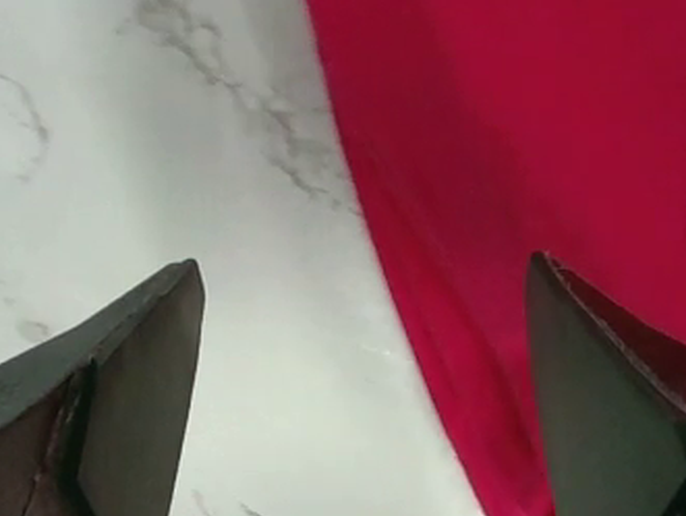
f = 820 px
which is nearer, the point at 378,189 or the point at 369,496 the point at 378,189
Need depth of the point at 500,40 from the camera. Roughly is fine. approx. 6 in
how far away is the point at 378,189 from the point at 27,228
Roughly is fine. approx. 3 in
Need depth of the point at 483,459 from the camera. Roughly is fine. approx. 8 in
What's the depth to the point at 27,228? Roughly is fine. approx. 7 in
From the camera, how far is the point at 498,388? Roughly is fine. approx. 8 in
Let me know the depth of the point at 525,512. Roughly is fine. approx. 8 in
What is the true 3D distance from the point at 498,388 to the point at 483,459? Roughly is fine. approx. 1 in
